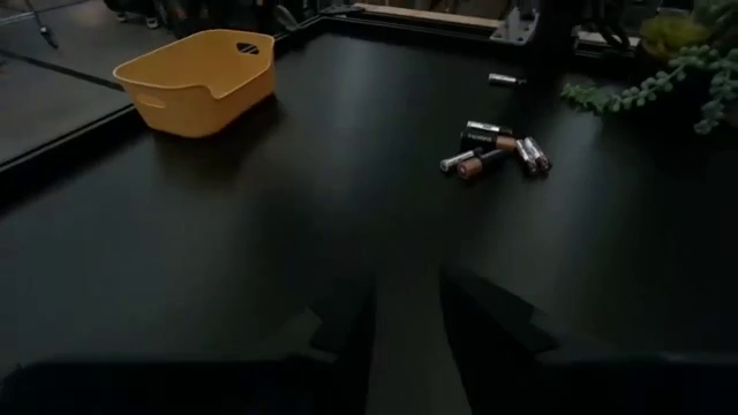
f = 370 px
What distance separates point [399, 123] from the camera (cm)?
39.2cm
what's the real distance point [213, 37] to point [600, 221]
Give it in cm.
44.8cm
What is the true 3D distance from point [399, 123] to point [701, 65] (cm)?
29.6cm
distance camera point [701, 65]
Give it in cm.
35.8cm
Does point [397, 54] sit beyond the 110cm mark from the camera?
No
Camera-to-point [213, 37] range (cm)?
44.0cm
If you measured straight from point [397, 54] to point [107, 21] with a ruler, what would you get (cm)?
417.8cm
Find which of point [600, 221] and point [107, 21] lies farther from the camera.
Point [107, 21]
